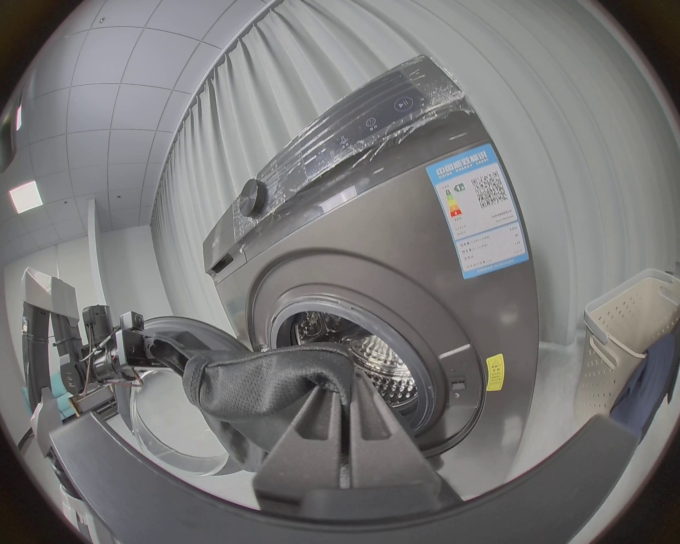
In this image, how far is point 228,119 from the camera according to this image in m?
1.000

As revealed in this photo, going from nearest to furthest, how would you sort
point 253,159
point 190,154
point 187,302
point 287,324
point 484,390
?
point 484,390
point 287,324
point 253,159
point 190,154
point 187,302

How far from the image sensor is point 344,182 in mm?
192

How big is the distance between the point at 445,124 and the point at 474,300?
0.564 ft

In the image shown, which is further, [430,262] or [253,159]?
[253,159]

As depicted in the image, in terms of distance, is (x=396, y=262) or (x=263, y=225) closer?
(x=396, y=262)

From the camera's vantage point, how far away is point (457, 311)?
0.171 metres

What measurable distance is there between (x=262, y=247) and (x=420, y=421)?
0.378m

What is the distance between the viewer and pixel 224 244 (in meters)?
0.340

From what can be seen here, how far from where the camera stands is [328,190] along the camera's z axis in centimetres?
20.4

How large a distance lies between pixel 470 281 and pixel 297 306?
0.238 m

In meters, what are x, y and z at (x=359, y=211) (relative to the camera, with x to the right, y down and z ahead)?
(0.021, -0.065, 0.195)

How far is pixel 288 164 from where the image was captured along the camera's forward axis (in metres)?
0.224

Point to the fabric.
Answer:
[277, 386]

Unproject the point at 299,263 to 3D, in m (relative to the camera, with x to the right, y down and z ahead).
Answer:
(-0.061, -0.012, 0.269)

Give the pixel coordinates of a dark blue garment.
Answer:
[655, 376]

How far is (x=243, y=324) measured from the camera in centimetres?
40.5

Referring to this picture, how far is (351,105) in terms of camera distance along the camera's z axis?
0.165m

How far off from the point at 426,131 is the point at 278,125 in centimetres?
107.4
